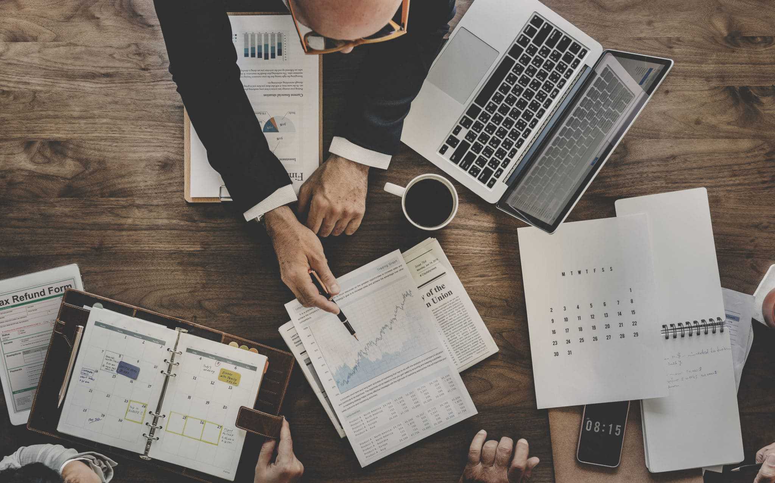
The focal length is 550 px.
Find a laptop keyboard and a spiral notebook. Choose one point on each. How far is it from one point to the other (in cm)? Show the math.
Laptop keyboard: pixel (513, 101), depth ≈ 86.1 cm
Spiral notebook: pixel (688, 339), depth ≈ 87.4 cm
Difference in the image plane ≈ 46.4 cm
Depth difference = 87.4 - 86.1 = 1.3 cm
Total distance = √(difference in the image plane² + depth difference²) = √(46.4² + 1.3²) = 46.4 cm
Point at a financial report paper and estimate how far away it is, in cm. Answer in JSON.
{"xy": [383, 360], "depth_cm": 86.7}
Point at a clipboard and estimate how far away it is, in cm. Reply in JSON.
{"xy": [187, 131], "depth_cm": 86.8}
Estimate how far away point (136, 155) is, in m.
0.887
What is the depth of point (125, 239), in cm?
88.1
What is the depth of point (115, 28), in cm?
89.0
